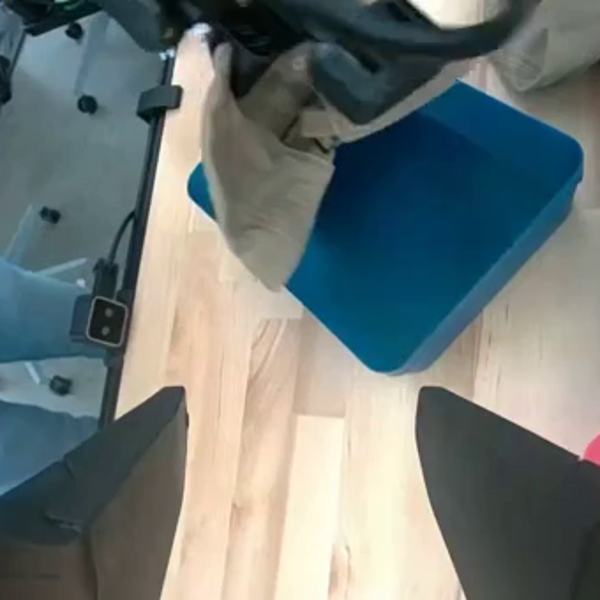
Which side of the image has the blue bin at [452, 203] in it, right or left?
Right
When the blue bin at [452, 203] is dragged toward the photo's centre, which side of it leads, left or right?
Left
